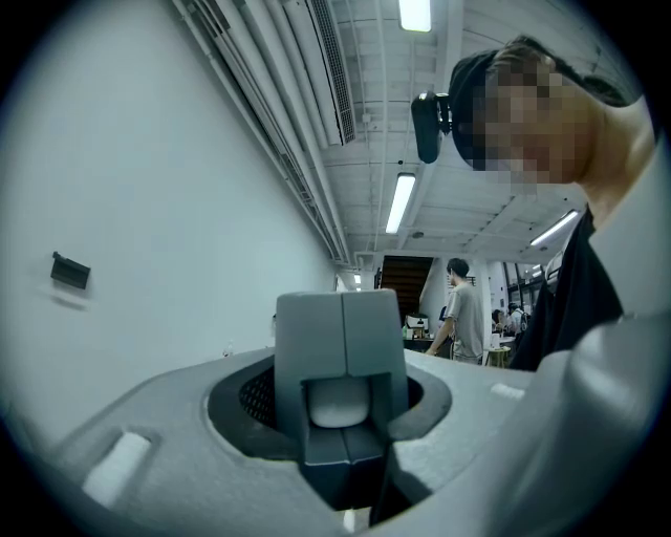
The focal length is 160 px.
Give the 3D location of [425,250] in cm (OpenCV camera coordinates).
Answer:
(217.5, -36.5, 333.3)

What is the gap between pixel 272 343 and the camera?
63.18 inches

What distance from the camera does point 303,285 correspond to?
7.953 feet

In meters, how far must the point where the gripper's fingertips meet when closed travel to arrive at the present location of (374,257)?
3.847

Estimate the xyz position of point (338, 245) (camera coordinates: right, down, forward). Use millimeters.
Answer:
(145, -409, 3201)

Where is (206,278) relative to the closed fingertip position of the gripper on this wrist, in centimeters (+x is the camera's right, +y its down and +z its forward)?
(-83.1, 3.0, 77.6)

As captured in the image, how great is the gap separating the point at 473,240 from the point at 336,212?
3.089 m

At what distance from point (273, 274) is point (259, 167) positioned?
110.2 cm

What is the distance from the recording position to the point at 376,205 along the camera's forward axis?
239.4cm

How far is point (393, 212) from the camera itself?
1982mm

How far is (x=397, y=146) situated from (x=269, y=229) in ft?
5.436

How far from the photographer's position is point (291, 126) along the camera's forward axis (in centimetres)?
108.4

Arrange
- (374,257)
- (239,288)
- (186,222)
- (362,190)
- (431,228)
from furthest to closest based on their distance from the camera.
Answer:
(374,257)
(431,228)
(362,190)
(239,288)
(186,222)

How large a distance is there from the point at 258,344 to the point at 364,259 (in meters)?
3.280

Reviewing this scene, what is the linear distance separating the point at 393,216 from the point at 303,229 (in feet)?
4.372

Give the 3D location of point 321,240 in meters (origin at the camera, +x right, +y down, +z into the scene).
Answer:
(-0.195, -0.513, 3.178)

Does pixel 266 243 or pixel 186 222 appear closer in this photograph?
pixel 186 222

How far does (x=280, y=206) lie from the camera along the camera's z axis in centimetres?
172.8

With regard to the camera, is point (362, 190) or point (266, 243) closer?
point (266, 243)

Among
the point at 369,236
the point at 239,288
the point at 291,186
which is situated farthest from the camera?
the point at 369,236

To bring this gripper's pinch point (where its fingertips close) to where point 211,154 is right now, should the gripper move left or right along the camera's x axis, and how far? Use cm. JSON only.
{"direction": "left", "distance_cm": 82.6}

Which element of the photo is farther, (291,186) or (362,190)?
(362,190)

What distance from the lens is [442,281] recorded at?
10.382 feet

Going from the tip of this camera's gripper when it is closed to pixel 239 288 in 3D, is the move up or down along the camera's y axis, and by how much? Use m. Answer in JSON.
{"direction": "down", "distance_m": 0.136}

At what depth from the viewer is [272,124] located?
109.1 cm

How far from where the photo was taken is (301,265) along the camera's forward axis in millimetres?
2340

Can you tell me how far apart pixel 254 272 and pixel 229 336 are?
23.28 inches
